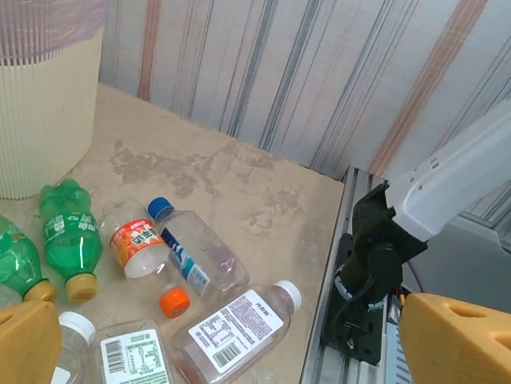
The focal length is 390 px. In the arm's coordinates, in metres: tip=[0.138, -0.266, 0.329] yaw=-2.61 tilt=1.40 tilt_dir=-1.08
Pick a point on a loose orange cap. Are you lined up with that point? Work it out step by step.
Loose orange cap: at (173, 302)
Where the gripper would land if it went straight down: below the picture
Offset right in the picture ≈ 0.003 m
Offset up in the picture ≈ 0.189 m
Picture right, in the arm's axes = (cos(yaw), sin(yaw)) = (cos(-2.61), sin(-2.61)) = (-0.862, -0.507)
Picture up, in the arm's axes = (-sin(yaw), cos(yaw)) = (0.507, -0.862)
Move = offset right × picture right + offset up × picture up = 0.003 × (-0.862, -0.507) + 0.189 × (0.507, -0.862) = (0.093, -0.164) m
Goal = tip + move = (0.138, -0.266) + (0.093, -0.164) = (0.231, -0.430) m
Distance to move = √(0.093² + (-0.164)²) = 0.189 m
Lined up (within 0.02 m)? 0.189 ≥ 0.02, so no
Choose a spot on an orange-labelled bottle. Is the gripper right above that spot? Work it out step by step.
Orange-labelled bottle: at (136, 245)
Where the gripper would land if it went straight down: below the picture
Offset right in the picture ≈ -0.046 m
Offset up in the picture ≈ 0.245 m
Picture right, in the arm's axes = (cos(yaw), sin(yaw)) = (cos(-2.61), sin(-2.61)) = (-0.862, -0.507)
Picture up, in the arm's axes = (-sin(yaw), cos(yaw)) = (0.507, -0.862)
Move = offset right × picture right + offset up × picture up = -0.046 × (-0.862, -0.507) + 0.245 × (0.507, -0.862) = (0.164, -0.188) m
Goal = tip + move = (0.138, -0.266) + (0.164, -0.188) = (0.302, -0.454) m
Distance to move = √(0.164² + (-0.188)²) = 0.249 m
Lined up (within 0.02 m)? 0.249 ≥ 0.02, so no
